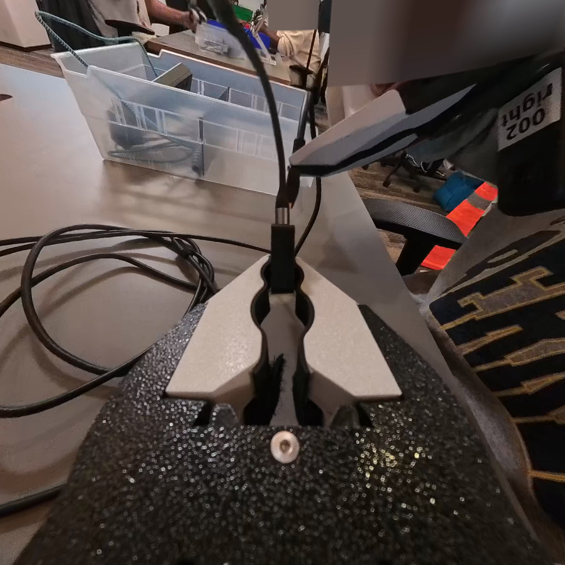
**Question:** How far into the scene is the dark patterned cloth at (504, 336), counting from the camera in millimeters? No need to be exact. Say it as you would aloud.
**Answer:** two hundred fourteen millimetres

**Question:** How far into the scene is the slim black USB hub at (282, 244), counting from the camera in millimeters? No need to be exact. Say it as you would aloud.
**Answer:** one hundred eight millimetres

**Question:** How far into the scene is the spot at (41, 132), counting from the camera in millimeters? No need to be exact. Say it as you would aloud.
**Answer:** three hundred thirty millimetres

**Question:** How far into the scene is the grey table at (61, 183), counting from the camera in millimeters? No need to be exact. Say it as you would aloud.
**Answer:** two hundred sixty-eight millimetres

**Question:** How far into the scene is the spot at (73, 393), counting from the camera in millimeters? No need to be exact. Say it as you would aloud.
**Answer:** one hundred thirty-six millimetres

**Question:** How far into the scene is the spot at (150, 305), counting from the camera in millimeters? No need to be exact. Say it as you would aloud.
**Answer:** one hundred ninety-three millimetres

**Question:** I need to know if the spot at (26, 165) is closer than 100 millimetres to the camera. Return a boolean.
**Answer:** false

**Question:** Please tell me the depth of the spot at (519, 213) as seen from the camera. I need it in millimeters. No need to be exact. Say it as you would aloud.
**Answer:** one hundred sixty-three millimetres

